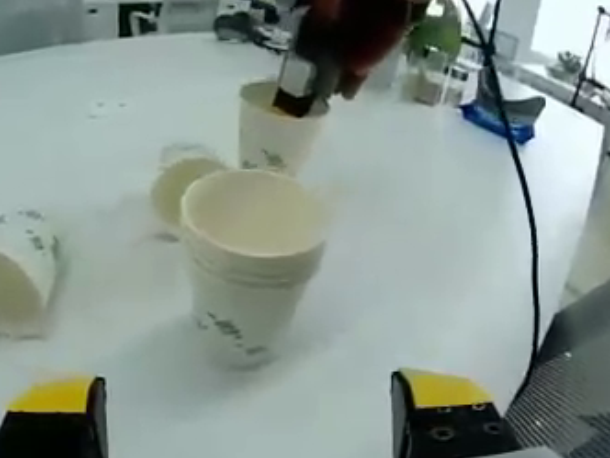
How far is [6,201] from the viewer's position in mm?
295

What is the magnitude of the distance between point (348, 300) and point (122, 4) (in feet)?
9.28

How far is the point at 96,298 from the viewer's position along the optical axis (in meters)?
0.24

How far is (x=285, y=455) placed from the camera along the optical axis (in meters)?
0.18

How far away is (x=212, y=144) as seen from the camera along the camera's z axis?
18.24 inches

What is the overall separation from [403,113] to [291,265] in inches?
24.84

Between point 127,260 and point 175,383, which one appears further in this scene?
point 127,260

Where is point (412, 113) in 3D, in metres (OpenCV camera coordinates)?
(0.220, -0.225, 0.736)

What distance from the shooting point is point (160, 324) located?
237mm

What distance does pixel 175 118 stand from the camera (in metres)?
0.51

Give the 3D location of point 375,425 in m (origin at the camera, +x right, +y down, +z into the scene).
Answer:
(0.045, 0.117, 0.210)

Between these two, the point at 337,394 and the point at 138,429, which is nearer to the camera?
the point at 138,429

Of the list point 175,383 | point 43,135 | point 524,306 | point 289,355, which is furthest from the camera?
point 43,135

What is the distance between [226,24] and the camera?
3.386ft

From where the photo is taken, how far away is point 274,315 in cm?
19.1

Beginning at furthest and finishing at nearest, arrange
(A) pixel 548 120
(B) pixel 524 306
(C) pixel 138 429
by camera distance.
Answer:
1. (A) pixel 548 120
2. (B) pixel 524 306
3. (C) pixel 138 429

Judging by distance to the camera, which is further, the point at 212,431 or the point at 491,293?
the point at 491,293

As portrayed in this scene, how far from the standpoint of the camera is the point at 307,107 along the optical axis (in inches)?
11.91

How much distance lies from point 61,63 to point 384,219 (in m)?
0.77

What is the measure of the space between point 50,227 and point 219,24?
3.372 feet

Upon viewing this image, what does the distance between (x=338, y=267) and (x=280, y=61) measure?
736 millimetres

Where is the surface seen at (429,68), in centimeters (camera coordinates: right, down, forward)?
(29.1, -35.2, 80.1)

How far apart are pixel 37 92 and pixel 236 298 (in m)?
0.62
